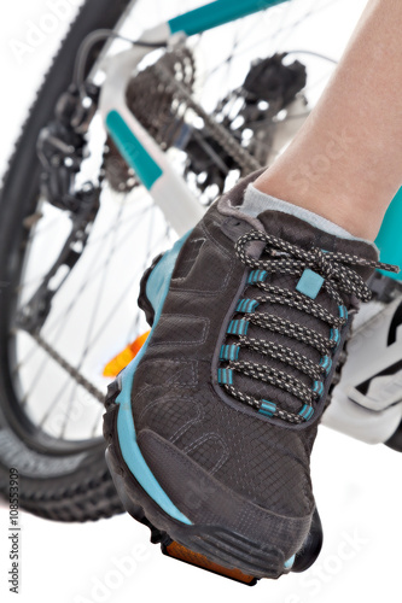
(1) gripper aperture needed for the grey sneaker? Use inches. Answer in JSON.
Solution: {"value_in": 4.3}
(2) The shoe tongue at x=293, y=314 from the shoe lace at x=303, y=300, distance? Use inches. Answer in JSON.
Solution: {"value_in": 0.4}
